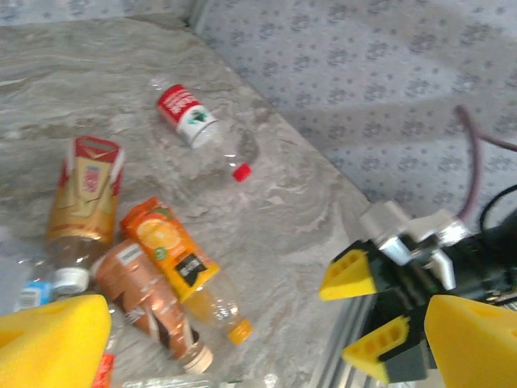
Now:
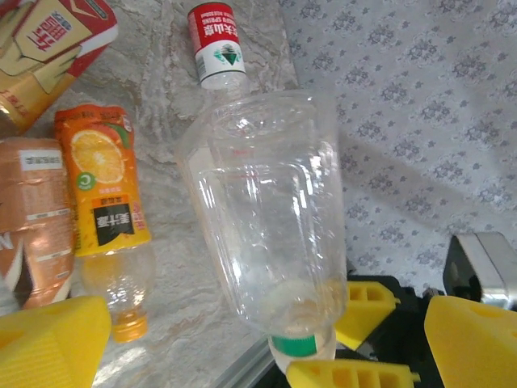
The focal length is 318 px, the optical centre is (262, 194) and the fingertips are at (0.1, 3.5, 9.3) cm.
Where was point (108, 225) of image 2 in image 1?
[189, 272]
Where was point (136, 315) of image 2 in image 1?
[240, 321]
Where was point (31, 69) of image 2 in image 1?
[95, 206]
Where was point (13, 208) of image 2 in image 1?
[131, 289]
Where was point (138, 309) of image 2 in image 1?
[237, 316]
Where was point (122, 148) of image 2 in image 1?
[169, 220]
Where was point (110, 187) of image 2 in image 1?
[176, 249]
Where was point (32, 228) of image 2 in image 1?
[148, 295]
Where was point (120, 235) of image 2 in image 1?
[199, 274]
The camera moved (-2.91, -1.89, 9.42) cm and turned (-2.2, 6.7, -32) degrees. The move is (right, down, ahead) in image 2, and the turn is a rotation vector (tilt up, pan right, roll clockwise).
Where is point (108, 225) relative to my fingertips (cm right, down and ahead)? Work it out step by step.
Same point in image 1: (189, 272)
Lens distortion: small
Without the rotation = (189, 272) rotated by (2.2, -6.7, 32) degrees = (123, 200)
Shift in y = 200 − 225 = -25 px
Pixels from centre = 200 − 194 = 6 px
Depth = (focal length × move down − pixels from centre × move ahead) / shift = (318 × (-1.89) − 6 × 9.42) / (-25) = (-601.02 − 56.52) / (-25) = -657.54 / (-25) = 26.3 cm
Right of the camera = (x − centre x) × depth / focal length = (108 − 262) × 26.3 / 318 = -12.7 cm
Down from the camera = (y − centre y) × depth / focal length = (225 − 194) × 26.3 / 318 = 2.6 cm
From the fingertips = (right, down, depth) − fingertips = (-12.7, 2.6, 26.3) − (0.1, 3.5, 9.3) = (-12.8, -0.9, 17.0) cm
If I closed now, would that point be between the fingertips? no
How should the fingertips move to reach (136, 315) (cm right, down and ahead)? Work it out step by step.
Same point in image 1: (240, 321)
Lens distortion: small
Without the rotation = (240, 321) rotated by (2.2, -6.7, 32) degrees = (143, 269)
Shift in y = 269 − 315 = -46 px
Pixels from centre = 269 − 194 = 75 px
Depth = (focal length × move down − pixels from centre × move ahead) / shift = (318 × (-1.89) − 75 × 9.42) / (-46) = (-601.02 − 706.5) / (-46) = -1307.52 / (-46) = 28.4 cm
Right of the camera ≈ -11.4 cm
Down from the camera ≈ 11.0 cm
From the fingertips = (right, down, depth) − fingertips = (-11.4, 11.0, 28.4) − (0.1, 3.5, 9.3) = (-11.5, 7.5, 19.1) cm
If I closed now, would that point be between the fingertips? no
